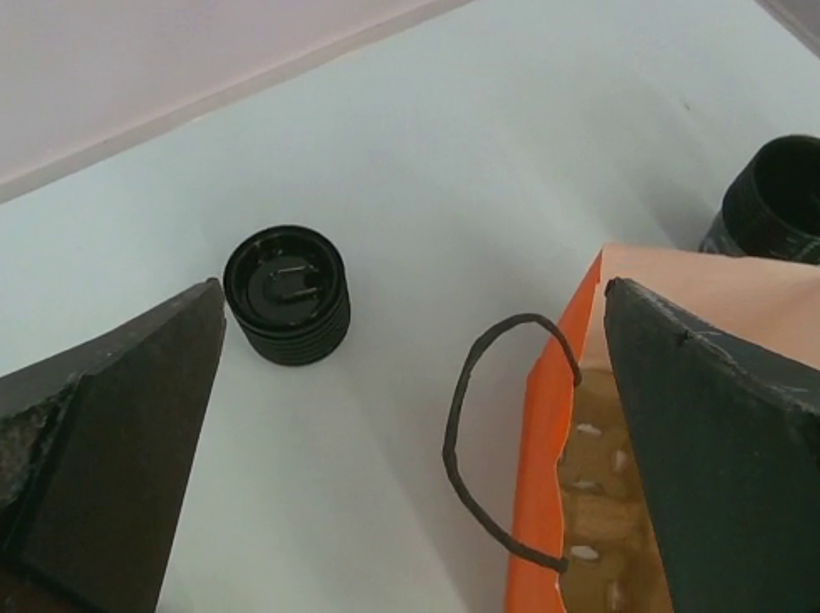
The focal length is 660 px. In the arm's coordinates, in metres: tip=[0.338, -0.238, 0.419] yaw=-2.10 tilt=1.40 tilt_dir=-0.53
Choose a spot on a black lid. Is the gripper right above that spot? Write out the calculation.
Black lid: at (285, 282)
Where the gripper would land: (415, 502)
Error right in the image: about -0.100 m
Error up in the image: about 0.151 m
Image right, in the arm's axes = (cos(yaw), sin(yaw)) = (cos(-2.10), sin(-2.10)) = (-0.505, -0.863)
Image up, in the arm's axes = (-sin(yaw), cos(yaw)) = (0.863, -0.505)
Move = error right * image right + error up * image up = -0.100 * (-0.505, -0.863) + 0.151 * (0.863, -0.505) = (0.181, 0.010) m
Target = tip + move = (0.338, -0.238) + (0.181, 0.010) = (0.519, -0.228) m
Length of the move = sqrt(0.181^2 + 0.010^2) = 0.181 m
Lined up (within 0.02 m)? 0.181 >= 0.02, so no
